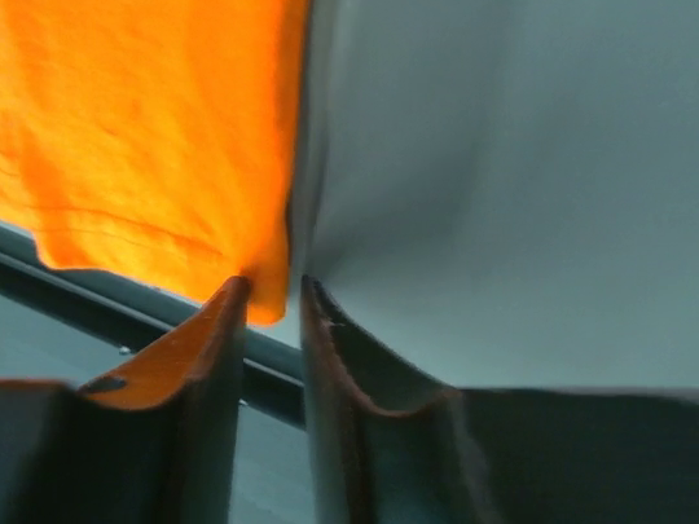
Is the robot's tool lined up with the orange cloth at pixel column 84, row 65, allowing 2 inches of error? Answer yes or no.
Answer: No
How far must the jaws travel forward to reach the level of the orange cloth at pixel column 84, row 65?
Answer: ~1.5 inches
